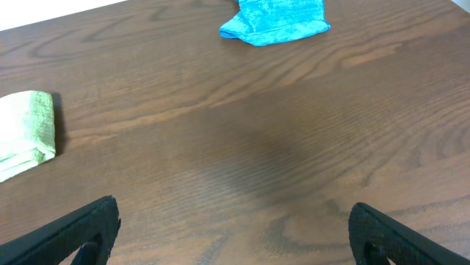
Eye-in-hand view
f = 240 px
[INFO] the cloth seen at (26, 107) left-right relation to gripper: Left
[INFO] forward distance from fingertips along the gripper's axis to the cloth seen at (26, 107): 0.248 m
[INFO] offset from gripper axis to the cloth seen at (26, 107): 0.297 m left; 0.038 m down
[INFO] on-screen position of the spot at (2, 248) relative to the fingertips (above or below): Below
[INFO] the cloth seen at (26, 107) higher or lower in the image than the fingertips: Higher
